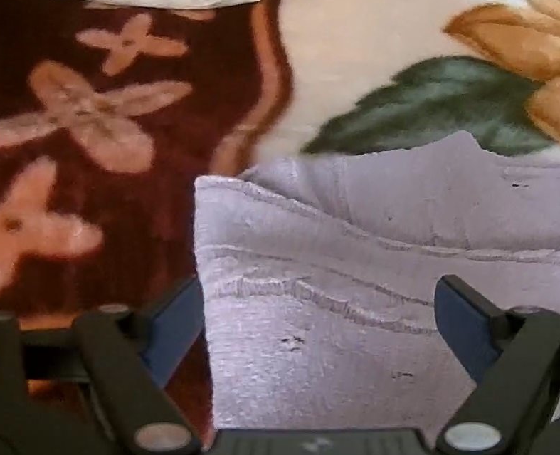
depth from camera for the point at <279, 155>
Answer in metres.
Around 0.340 metres.
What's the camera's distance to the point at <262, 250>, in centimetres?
I'd say 24.5 centimetres.
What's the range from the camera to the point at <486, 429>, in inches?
The depth is 2.5 inches.
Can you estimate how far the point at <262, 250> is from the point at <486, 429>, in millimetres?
186 millimetres or so.
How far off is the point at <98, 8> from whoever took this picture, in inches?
18.6 inches from the camera.
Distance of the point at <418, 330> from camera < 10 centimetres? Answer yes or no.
No
